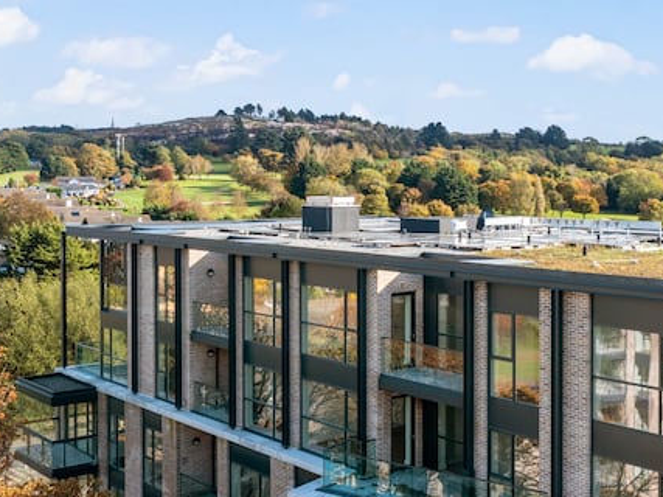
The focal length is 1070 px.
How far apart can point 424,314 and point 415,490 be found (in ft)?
13.6

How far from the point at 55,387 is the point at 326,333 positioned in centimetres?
1145

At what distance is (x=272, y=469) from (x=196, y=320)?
14.8ft

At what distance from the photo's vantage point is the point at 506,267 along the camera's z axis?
60.2ft

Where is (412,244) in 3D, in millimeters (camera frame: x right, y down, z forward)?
(1848, -89, 24800)

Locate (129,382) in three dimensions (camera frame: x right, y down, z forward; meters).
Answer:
(-5.53, 3.68, 29.19)

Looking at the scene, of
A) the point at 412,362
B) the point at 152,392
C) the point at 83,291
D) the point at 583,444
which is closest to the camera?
the point at 583,444

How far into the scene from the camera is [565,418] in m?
18.1

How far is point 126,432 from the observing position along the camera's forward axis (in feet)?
96.1

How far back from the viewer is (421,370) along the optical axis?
2109 cm

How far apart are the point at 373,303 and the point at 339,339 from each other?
4.75 feet

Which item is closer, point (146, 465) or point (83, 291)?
point (146, 465)

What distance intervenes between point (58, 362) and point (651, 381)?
38979 millimetres

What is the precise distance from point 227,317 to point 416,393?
21.3ft

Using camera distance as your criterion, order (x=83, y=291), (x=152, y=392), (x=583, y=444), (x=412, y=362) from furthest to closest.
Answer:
(x=83, y=291) > (x=152, y=392) > (x=412, y=362) > (x=583, y=444)

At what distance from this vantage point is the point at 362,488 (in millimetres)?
19837

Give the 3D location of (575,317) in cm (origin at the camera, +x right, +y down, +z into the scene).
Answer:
(400, 114, 1789)

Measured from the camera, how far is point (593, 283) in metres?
17.0

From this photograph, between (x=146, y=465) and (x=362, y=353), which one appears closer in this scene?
(x=362, y=353)

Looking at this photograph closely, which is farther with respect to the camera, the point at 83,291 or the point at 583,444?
the point at 83,291

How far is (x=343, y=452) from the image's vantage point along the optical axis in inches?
860

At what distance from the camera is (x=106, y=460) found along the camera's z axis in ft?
100

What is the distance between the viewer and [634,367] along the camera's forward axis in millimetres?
17380
